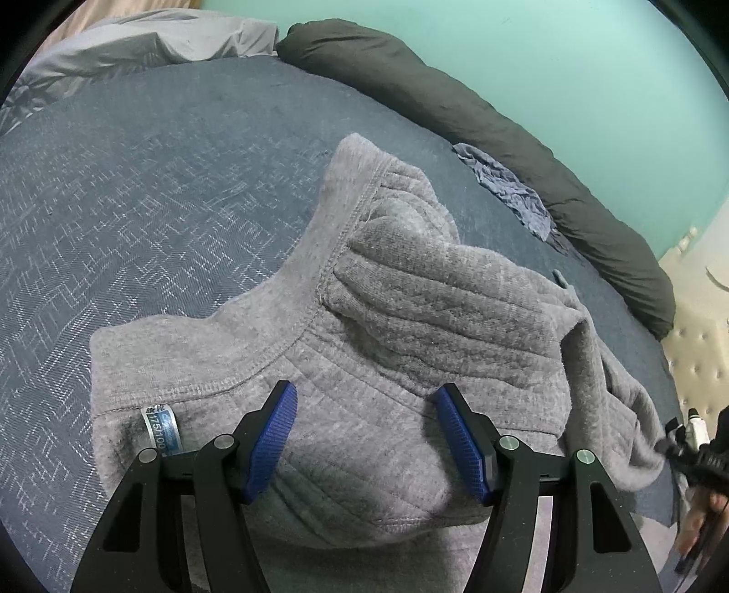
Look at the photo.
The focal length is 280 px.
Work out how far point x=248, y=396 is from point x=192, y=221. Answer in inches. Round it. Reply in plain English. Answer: Around 5 inches.
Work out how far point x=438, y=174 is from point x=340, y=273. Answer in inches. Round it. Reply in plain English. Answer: Around 15 inches.
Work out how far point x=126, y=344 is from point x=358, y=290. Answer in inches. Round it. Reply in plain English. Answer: Around 4 inches.
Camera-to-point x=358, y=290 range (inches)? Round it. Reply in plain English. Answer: Estimated at 5 inches.
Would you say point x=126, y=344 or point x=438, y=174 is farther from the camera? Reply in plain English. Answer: Point x=438, y=174, I'd say.
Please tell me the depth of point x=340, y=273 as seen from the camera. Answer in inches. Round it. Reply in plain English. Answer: Point x=340, y=273 sits about 5 inches away.
